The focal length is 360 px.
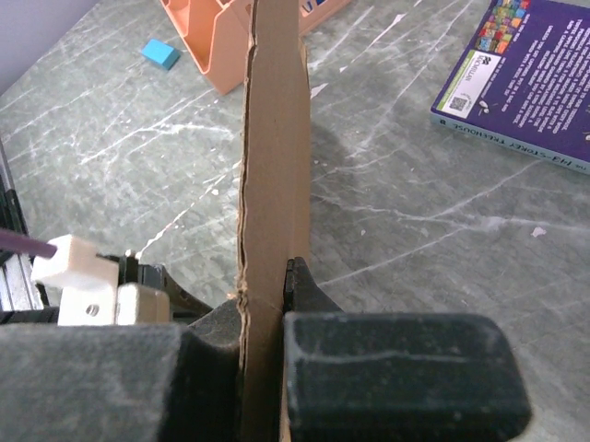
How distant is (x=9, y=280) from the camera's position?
0.49 metres

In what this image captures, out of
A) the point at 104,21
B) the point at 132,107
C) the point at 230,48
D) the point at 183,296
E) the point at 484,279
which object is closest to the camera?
the point at 183,296

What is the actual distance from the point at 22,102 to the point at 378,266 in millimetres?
682

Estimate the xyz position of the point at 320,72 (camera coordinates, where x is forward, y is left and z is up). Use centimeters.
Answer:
(41.7, -2.1, 16.8)

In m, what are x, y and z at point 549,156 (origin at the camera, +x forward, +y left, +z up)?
(0.291, -0.201, 0.051)

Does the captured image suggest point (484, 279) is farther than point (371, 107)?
No

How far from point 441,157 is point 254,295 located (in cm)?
28.9

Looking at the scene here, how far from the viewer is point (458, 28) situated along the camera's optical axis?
14.65 inches

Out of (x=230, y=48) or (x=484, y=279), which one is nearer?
(x=484, y=279)

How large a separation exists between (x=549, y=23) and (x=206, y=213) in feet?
1.23

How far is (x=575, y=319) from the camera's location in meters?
0.26

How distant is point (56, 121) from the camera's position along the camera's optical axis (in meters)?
0.57

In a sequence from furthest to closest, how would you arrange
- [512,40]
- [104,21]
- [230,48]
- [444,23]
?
[104,21], [230,48], [444,23], [512,40]

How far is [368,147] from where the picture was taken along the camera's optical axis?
14.30 inches

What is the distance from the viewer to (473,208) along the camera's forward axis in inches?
12.17

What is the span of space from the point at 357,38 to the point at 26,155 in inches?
21.14

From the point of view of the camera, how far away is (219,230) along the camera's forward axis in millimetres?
393

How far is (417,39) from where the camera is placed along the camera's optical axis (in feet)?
1.26

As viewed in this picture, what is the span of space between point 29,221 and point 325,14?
49.7 cm

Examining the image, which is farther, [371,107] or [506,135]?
[371,107]

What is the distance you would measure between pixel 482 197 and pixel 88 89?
0.59 m

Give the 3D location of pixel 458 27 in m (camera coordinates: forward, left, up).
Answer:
(0.372, -0.163, 0.199)

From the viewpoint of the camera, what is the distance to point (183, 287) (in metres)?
0.39
